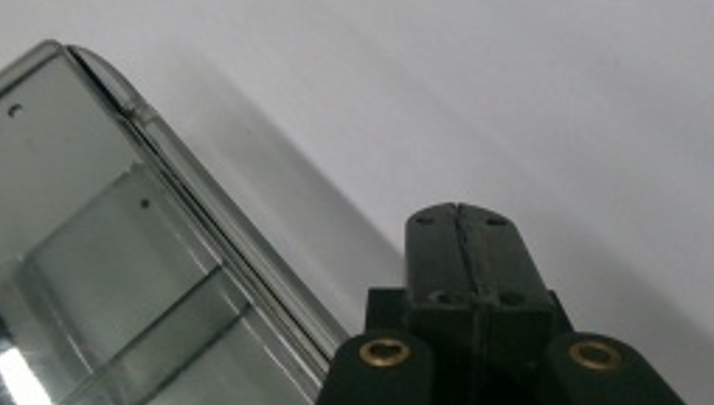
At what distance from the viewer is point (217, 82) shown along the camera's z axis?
0.20 meters

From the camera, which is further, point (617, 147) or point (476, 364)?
point (617, 147)

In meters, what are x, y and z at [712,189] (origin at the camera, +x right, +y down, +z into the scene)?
(0.088, -0.003, 0.147)

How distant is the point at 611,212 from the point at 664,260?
1.7cm

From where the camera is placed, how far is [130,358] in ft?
0.51

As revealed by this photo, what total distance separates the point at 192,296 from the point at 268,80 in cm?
7.0

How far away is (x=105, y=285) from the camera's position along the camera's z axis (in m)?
0.17

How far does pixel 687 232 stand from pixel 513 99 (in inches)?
2.25

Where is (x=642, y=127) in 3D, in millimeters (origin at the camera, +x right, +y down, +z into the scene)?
(75, -20, 157)

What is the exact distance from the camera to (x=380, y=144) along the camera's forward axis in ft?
0.57

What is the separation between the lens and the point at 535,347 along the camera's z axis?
7.5 centimetres

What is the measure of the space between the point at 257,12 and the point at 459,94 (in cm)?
7.6

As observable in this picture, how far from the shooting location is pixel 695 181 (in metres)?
0.15

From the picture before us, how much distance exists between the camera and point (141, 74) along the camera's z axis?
0.20m

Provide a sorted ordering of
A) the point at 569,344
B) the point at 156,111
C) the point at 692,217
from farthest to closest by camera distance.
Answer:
the point at 156,111 → the point at 692,217 → the point at 569,344

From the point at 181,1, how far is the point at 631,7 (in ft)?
0.48

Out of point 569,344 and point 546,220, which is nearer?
point 569,344

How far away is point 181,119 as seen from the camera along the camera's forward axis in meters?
0.19

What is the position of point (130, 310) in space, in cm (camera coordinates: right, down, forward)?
(-5.9, 2.9, 16.4)

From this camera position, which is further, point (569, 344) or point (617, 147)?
point (617, 147)

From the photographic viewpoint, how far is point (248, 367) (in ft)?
0.49

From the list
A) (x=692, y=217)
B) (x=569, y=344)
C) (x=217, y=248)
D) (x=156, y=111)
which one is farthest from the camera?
(x=156, y=111)

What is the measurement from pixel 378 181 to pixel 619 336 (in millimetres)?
73
